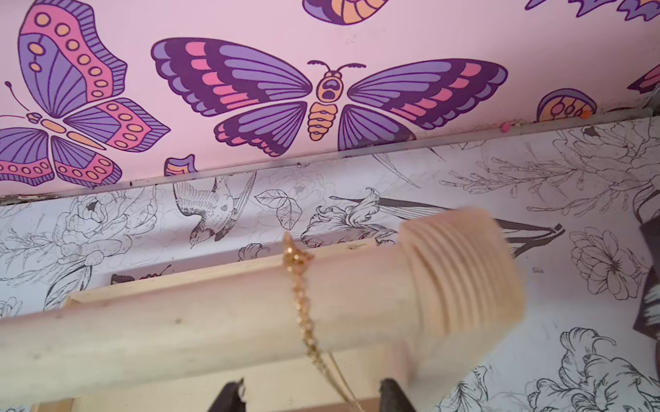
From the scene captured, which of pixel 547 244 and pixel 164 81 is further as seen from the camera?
pixel 164 81

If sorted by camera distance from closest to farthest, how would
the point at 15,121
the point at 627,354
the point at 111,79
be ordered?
the point at 627,354 < the point at 111,79 < the point at 15,121

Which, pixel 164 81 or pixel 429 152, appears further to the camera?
pixel 429 152

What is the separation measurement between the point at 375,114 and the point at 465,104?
106 mm

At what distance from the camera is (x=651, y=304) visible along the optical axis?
15.6cm

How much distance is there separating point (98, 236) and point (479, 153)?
1.518 feet

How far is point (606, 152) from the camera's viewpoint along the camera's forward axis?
383 mm

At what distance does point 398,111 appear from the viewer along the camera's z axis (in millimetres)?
413

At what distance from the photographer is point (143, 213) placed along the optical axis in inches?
15.88

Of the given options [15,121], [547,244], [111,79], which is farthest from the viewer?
[15,121]

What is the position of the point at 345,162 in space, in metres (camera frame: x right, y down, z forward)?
(0.017, -0.049, 0.414)

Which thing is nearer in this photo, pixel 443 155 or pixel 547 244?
pixel 547 244

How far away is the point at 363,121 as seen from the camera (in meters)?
0.421

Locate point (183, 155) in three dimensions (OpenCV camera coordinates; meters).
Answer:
(-0.197, -0.062, 0.437)

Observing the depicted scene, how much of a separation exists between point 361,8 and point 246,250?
25.3cm

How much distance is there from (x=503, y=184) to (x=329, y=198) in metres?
0.187

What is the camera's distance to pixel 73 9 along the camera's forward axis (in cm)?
30.0

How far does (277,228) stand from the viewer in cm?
37.1

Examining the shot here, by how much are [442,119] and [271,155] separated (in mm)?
221

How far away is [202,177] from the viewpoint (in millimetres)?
445

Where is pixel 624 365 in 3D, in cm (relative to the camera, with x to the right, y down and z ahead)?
(22.3, 11.4, 27.1)

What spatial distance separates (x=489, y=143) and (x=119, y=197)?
466 millimetres

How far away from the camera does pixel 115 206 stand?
1.362 ft
